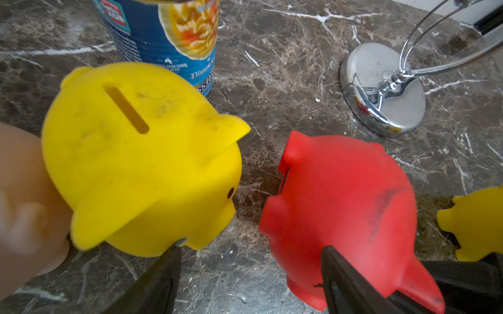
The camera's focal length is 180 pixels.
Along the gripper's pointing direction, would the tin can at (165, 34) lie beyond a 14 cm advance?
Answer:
no
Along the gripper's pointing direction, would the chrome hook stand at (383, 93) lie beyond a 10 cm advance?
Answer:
yes
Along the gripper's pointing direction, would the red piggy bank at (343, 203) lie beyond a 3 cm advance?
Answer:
no
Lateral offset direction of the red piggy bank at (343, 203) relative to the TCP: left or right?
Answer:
right
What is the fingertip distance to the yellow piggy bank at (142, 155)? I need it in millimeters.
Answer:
approximately 72 mm
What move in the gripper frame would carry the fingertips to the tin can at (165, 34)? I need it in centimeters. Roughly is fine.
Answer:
5 cm left, 10 cm up and 7 cm forward
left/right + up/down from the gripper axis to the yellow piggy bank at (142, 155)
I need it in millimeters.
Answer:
49 mm left and 53 mm up
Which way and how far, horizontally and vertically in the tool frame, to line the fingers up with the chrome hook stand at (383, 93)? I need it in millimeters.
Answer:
193 mm right and 50 mm up
